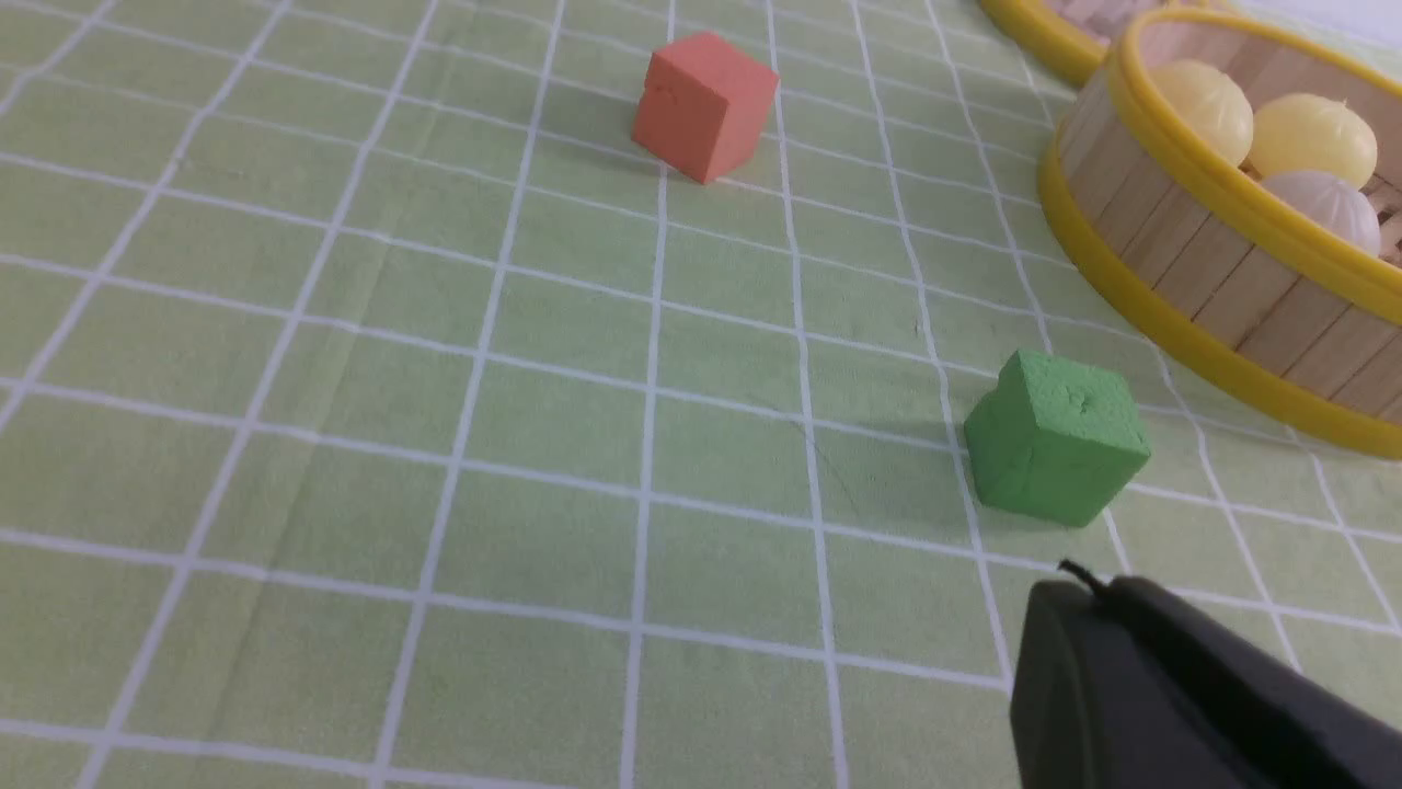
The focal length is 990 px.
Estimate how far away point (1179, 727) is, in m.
0.088
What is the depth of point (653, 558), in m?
0.238
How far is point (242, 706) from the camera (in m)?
0.187
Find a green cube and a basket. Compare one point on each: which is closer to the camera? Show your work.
Green cube: at (1054, 429), depth ≈ 26.5 cm
Basket: at (1267, 302), depth ≈ 34.4 cm
Depths: 26.5 < 34.4
Closer: green cube
